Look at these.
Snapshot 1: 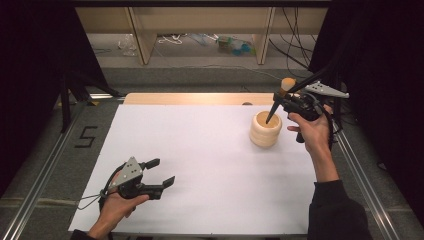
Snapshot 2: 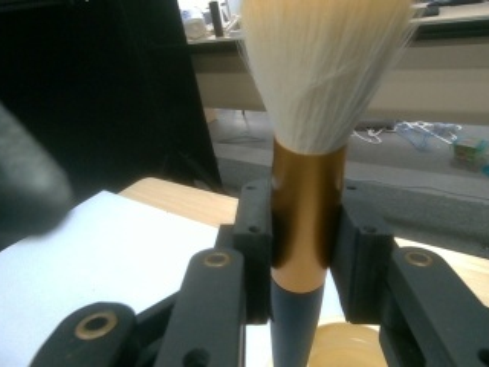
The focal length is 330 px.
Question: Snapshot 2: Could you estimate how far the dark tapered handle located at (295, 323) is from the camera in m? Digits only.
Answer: 0.10

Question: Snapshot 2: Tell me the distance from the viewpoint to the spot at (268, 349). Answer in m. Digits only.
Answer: 0.31

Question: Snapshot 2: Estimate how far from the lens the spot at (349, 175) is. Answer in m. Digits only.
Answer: 1.75

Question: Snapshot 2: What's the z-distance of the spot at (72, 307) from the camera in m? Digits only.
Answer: 0.41

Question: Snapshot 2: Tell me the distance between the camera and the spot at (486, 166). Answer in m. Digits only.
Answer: 1.56

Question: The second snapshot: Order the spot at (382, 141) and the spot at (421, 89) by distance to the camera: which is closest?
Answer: spot at (421, 89)

